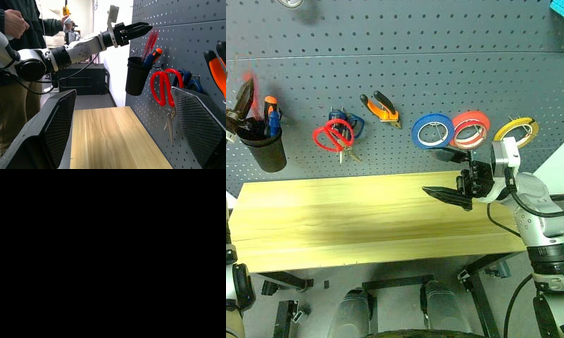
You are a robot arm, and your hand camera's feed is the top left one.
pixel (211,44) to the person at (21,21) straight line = 59 centimetres.
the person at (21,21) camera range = 50 centimetres.
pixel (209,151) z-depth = 7 centimetres.
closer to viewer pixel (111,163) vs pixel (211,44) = Pixel (211,44).
